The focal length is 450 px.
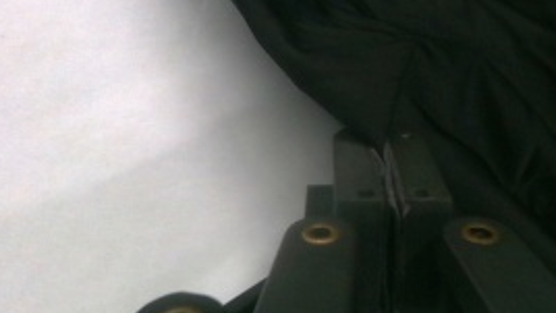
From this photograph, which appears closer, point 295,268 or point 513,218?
point 295,268

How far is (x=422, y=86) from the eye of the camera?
0.131m

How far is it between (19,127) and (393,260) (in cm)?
9.4

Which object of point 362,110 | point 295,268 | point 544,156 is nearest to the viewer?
point 295,268

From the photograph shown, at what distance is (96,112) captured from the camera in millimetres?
122

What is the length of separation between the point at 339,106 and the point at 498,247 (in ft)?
0.181

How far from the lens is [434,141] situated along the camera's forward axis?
4.87 inches

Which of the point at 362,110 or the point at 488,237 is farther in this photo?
the point at 362,110

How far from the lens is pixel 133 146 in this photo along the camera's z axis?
0.399 feet

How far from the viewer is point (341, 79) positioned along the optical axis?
0.384 feet

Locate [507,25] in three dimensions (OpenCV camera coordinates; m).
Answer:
(0.086, -0.049, 0.157)

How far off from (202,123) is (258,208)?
2.8cm

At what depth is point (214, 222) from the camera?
12.1cm

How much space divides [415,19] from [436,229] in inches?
3.76

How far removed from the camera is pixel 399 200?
3.03 inches

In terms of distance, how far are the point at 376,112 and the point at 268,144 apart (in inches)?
1.36

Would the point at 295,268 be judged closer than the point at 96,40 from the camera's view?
Yes

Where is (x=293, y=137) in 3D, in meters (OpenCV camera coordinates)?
(0.005, -0.005, 0.128)

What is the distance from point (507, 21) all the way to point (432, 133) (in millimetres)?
68

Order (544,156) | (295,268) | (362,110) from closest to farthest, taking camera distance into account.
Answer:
(295,268)
(362,110)
(544,156)

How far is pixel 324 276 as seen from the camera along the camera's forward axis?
2.48 inches

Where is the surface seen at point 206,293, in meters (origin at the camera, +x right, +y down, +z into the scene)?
(-0.017, 0.033, 0.115)

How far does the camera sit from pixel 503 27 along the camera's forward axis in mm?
157
